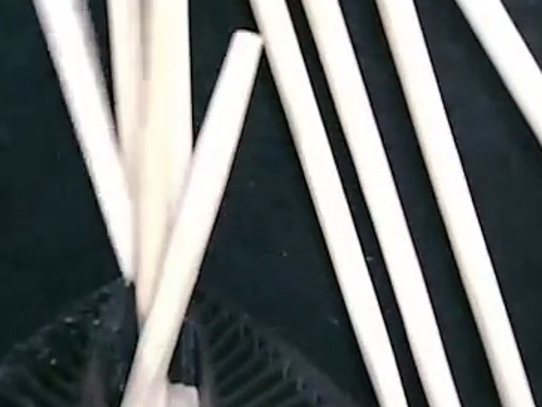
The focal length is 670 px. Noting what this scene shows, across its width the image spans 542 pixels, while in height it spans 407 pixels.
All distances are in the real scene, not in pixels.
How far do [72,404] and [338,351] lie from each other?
2.40 inches

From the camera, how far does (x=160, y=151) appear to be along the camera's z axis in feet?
0.409

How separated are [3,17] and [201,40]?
0.118ft

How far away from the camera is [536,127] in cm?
13.3

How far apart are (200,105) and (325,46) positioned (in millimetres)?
25

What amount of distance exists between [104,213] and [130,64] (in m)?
0.029

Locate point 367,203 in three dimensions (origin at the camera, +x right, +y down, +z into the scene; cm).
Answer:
(1.9, 0.0, 13.4)

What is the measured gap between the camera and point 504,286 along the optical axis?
0.139 metres

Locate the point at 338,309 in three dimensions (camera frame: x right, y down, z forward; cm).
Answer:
(1.4, 2.1, 13.7)

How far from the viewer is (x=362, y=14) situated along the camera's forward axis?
12.7cm

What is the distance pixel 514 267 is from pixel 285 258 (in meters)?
0.046

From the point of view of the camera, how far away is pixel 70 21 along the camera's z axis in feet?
0.392

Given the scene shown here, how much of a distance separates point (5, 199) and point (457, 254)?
8.9 cm

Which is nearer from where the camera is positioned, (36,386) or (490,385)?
(36,386)

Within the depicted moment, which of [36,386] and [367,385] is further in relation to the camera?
[367,385]

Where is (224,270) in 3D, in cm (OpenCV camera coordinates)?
(-0.9, 1.3, 13.2)

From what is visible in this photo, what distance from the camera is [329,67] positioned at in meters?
0.126

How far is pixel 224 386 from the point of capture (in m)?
0.103

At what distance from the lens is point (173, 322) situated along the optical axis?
127 millimetres

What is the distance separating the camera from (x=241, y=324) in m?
0.117
